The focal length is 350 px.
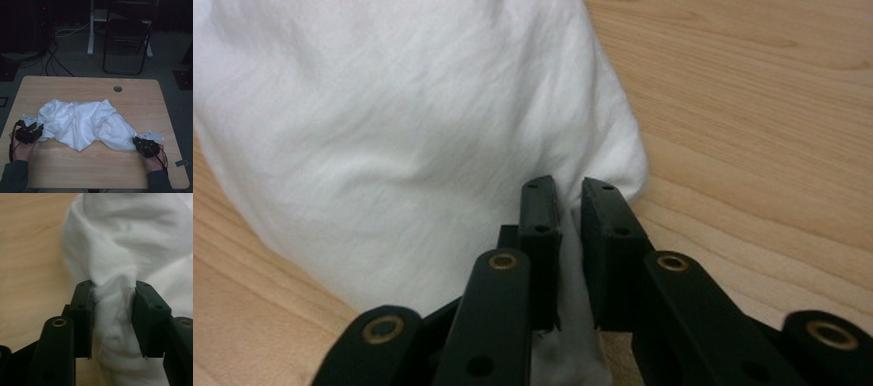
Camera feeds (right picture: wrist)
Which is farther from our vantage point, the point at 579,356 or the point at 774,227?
the point at 774,227

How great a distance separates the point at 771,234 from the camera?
12.4 cm

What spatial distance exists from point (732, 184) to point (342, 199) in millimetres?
133

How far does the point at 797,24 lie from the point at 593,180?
0.618 feet

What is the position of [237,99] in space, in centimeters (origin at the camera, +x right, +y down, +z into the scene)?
(-7.3, -2.3, 8.6)

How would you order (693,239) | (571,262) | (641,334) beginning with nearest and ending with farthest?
(641,334) < (571,262) < (693,239)

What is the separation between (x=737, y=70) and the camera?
172mm

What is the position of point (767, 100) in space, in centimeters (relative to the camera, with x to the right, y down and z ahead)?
(10.9, -4.3, 16.0)

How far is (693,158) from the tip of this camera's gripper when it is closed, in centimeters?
6.8

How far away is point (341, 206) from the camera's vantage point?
0.246 feet

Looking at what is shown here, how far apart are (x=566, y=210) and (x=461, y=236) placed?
0.108 feet

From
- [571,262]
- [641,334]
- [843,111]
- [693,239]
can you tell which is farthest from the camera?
[843,111]

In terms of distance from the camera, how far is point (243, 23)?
3.54 inches

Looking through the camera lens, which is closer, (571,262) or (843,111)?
(571,262)

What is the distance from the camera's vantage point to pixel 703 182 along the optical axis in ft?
0.445

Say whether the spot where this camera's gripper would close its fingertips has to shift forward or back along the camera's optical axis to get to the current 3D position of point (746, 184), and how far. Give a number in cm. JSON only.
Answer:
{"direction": "forward", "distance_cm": 2.3}

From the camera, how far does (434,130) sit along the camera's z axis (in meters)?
0.083

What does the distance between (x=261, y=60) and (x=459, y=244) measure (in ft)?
0.229

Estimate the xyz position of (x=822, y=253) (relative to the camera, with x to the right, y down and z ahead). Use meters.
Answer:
(0.100, 0.021, 0.120)

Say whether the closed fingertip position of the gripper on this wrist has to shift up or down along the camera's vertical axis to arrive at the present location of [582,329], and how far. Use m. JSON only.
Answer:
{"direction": "down", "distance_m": 0.027}

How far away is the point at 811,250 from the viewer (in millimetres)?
121

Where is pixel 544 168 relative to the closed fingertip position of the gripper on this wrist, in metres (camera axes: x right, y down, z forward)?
(-0.006, -0.013, -0.022)

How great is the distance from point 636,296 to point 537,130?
44mm

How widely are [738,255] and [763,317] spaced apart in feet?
0.072

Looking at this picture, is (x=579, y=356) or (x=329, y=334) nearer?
(x=579, y=356)

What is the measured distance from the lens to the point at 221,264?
11.5 centimetres

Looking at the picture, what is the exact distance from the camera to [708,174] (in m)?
0.138
